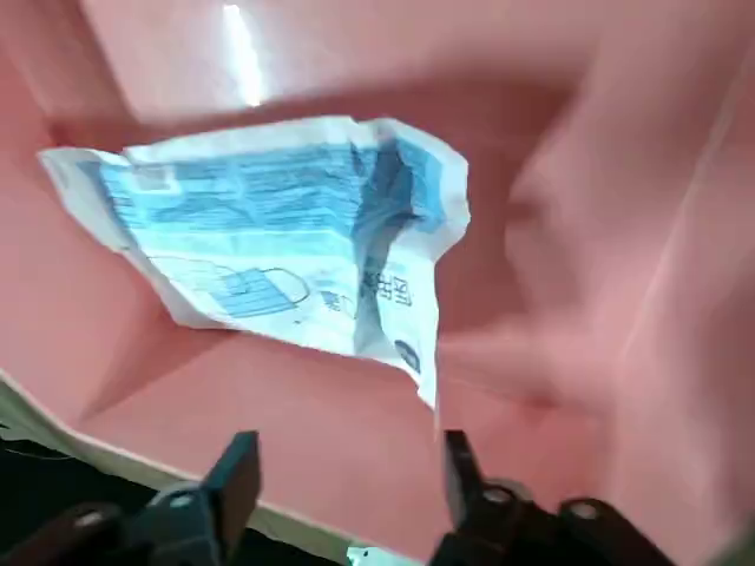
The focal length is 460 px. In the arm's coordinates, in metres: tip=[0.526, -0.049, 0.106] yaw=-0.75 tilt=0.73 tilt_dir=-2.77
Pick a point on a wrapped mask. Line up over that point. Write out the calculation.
Wrapped mask: at (282, 248)
Where the gripper would land: (406, 326)
Offset right in the image ≈ -0.063 m
Offset up in the image ≈ 0.016 m
Image right, in the arm's axes = (cos(yaw), sin(yaw)) = (cos(-0.75), sin(-0.75)) = (0.732, -0.682)
Image up, in the arm's axes = (-sin(yaw), cos(yaw)) = (0.682, 0.732)
Move = offset right * image right + offset up * image up = -0.063 * (0.732, -0.682) + 0.016 * (0.682, 0.732) = (-0.035, 0.055) m
New position = tip + move = (0.526, -0.049) + (-0.035, 0.055) = (0.491, 0.006) m
Length of the move = sqrt((-0.035)^2 + 0.055^2) = 0.065 m
Lined up before the move (within 0.02 m)? 0.065 >= 0.02, so no
